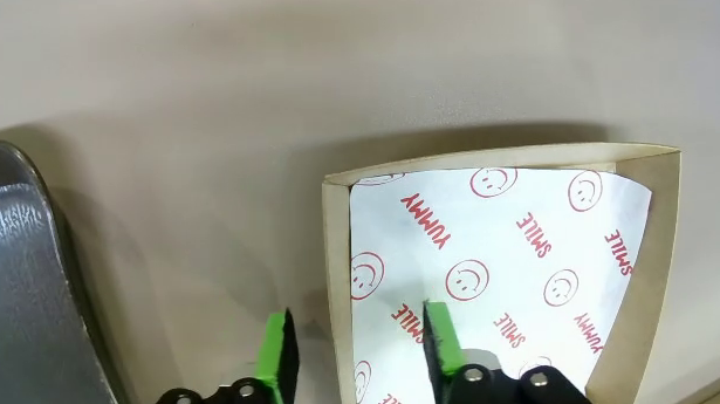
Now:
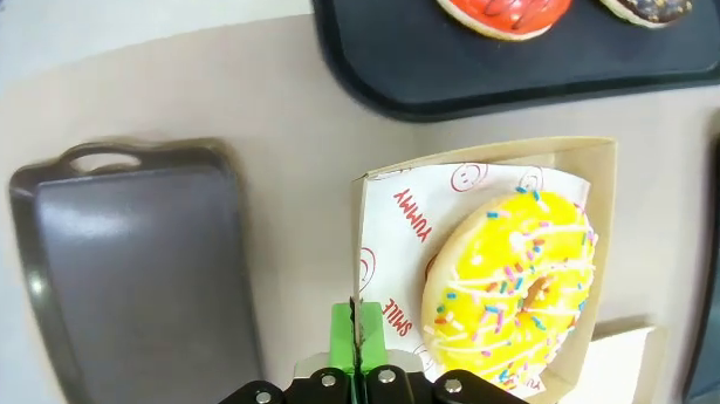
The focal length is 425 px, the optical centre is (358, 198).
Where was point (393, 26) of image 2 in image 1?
out of view
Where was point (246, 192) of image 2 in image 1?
[100, 234]
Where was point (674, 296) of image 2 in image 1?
out of view
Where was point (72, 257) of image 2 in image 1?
out of view
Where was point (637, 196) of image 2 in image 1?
out of view
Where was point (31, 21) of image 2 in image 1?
out of view
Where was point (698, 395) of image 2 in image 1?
out of view
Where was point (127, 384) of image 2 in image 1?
out of view
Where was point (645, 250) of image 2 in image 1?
out of view
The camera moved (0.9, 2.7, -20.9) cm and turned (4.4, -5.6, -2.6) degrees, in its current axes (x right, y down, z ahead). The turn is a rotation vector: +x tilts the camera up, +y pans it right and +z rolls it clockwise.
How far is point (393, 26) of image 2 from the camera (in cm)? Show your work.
Same point in image 1: out of view, so can't triangulate
Depth ~ 33.6 cm
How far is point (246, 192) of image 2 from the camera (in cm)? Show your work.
Same point in image 1: (100, 234)
Lens distortion: too large to triangulate
Depth ~ 36.7 cm
